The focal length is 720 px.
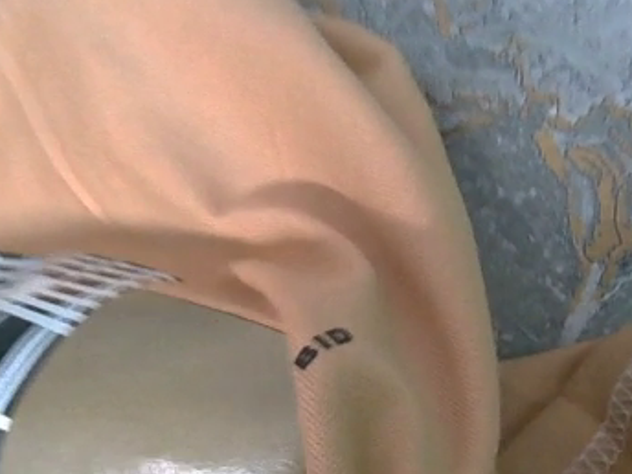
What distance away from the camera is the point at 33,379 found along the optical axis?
11.5cm

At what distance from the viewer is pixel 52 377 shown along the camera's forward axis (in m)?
0.11

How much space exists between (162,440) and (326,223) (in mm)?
42

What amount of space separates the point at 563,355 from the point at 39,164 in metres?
0.12

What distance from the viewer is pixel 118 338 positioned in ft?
0.38

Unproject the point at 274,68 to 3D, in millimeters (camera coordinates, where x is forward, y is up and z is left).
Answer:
(128, 29, 7)

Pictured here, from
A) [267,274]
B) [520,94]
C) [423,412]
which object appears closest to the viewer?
[423,412]

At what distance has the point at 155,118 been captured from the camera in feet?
0.46

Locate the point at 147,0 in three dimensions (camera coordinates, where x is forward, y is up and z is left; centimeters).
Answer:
(14.2, 4.4, 3.1)

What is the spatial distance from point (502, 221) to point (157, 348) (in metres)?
0.07

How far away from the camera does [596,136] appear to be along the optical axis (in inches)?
5.21

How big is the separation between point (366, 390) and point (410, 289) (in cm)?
2.6

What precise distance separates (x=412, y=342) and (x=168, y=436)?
0.04 m

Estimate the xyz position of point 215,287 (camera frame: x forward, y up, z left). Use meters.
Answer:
(0.120, -0.009, 0.016)

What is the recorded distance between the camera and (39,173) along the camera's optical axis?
15.8 cm

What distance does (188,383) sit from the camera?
0.11 meters

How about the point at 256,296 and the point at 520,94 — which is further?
the point at 520,94

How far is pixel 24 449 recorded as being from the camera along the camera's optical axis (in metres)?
0.11

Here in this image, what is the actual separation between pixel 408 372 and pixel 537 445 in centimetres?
4.3

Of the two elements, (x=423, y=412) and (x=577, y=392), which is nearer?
(x=423, y=412)

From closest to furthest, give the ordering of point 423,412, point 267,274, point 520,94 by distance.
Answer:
1. point 423,412
2. point 267,274
3. point 520,94

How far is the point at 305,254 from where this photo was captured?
0.11 m

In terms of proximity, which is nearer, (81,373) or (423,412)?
(423,412)
